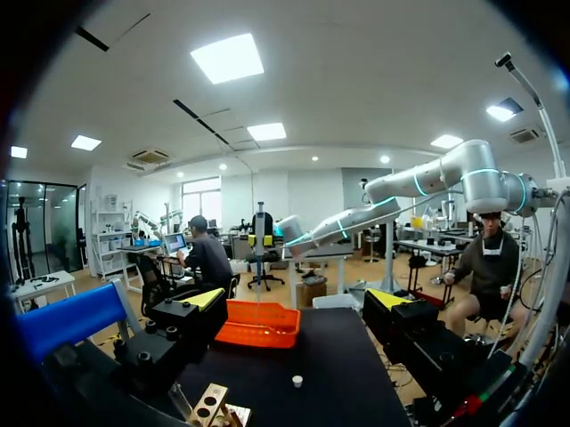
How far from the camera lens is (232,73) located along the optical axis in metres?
1.368

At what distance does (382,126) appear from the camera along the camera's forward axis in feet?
9.006

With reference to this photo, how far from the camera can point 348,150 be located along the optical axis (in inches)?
151.88

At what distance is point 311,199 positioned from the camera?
5.337 m

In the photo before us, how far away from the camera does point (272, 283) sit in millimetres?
3111

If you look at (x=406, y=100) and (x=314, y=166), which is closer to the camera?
(x=406, y=100)

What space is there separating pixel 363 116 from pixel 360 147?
48.88 inches

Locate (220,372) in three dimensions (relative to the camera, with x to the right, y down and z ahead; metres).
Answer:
(-0.183, 0.374, 0.334)

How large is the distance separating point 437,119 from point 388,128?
3.186ft

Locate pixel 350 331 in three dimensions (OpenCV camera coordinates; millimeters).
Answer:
(186, 358, 528)

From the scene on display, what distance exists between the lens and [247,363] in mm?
384

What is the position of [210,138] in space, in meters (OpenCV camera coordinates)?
(-1.510, -1.535, 2.955)

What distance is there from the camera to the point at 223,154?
3790 mm

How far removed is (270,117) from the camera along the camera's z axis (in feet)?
8.337

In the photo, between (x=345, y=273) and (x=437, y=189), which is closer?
(x=437, y=189)

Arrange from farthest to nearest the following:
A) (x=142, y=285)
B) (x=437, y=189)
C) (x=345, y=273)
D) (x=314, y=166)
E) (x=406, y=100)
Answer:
(x=314, y=166) → (x=345, y=273) → (x=142, y=285) → (x=406, y=100) → (x=437, y=189)

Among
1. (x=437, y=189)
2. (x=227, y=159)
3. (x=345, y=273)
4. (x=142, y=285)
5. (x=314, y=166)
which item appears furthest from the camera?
(x=314, y=166)

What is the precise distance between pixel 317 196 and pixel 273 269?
2.528m

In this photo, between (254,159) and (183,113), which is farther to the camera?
(254,159)

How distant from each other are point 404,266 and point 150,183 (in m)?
7.082

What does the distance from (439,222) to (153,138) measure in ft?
21.220

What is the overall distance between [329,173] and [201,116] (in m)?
3.946

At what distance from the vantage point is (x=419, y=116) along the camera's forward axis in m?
2.154
